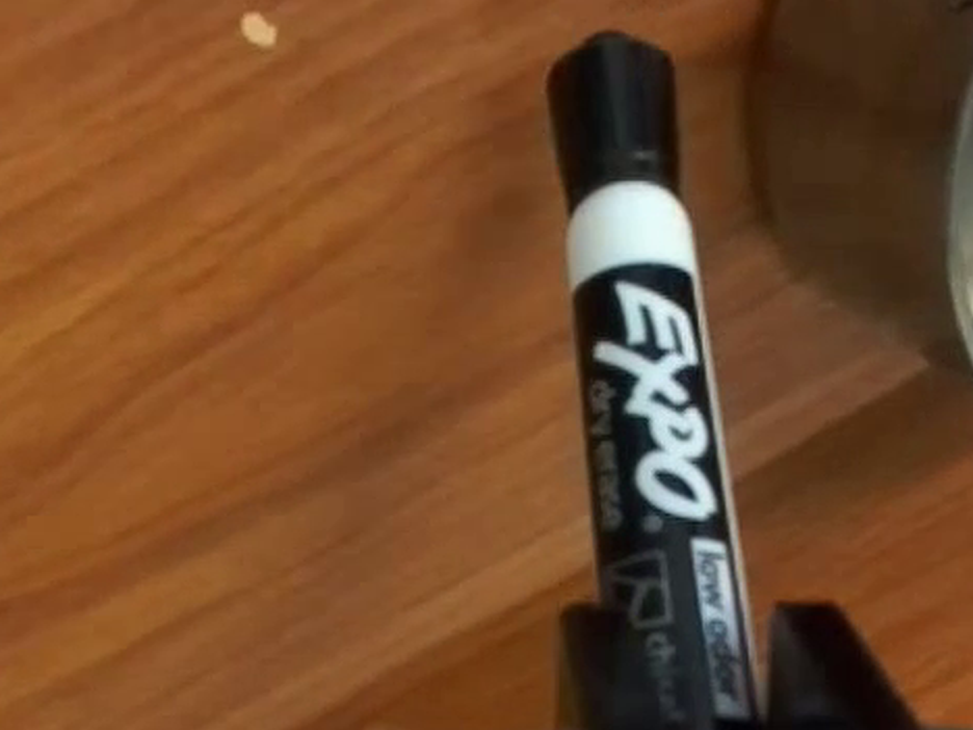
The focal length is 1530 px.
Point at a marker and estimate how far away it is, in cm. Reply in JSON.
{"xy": [658, 498], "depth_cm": 17.8}
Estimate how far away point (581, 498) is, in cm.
27.2
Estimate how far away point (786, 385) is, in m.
0.27
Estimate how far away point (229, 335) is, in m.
0.24
